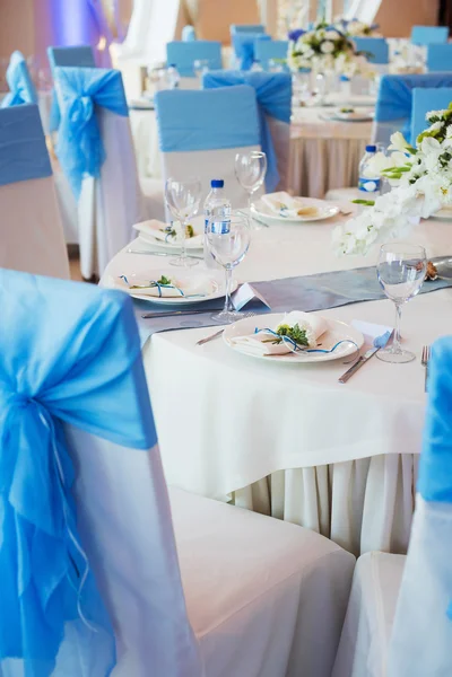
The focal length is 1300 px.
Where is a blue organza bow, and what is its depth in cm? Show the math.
Position in the image: (84, 119)
Opposite edges: (76, 196), (93, 68)
Size in the image = √((93 - 76)² + (196 - 68)²) = 129 px
Actual size ≈ 47.0 cm
Depth = focal length · actual size / size in the image = 1300 · 47.0 / 129 = 473.6 cm
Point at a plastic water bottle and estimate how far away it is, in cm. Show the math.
Position in the image: (216, 213)
Opposite edges: (210, 267), (219, 178)
Size in the image = √((219 - 210)² + (267 - 178)²) = 89 px
Actual size ≈ 20.9 cm
Depth = focal length · actual size / size in the image = 1300 · 20.9 / 89 = 305.3 cm
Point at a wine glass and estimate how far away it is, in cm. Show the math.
Position in the image: (400, 288)
Opposite edges: (396, 362), (403, 244)
Size in the image = √((403 - 396)² + (362 - 244)²) = 118 px
Actual size ≈ 22.4 cm
Depth = focal length · actual size / size in the image = 1300 · 22.4 / 118 = 246.8 cm
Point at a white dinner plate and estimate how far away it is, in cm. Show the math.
Position in the image: (300, 357)
Opposite edges: (223, 334), (362, 344)
Size in the image = √((362 - 223)² + (344 - 334)²) = 139 px
Actual size ≈ 27.3 cm
Depth = focal length · actual size / size in the image = 1300 · 27.3 / 139 = 255.3 cm
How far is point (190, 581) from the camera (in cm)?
234.3
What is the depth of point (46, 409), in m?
2.087
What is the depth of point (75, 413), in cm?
209.2
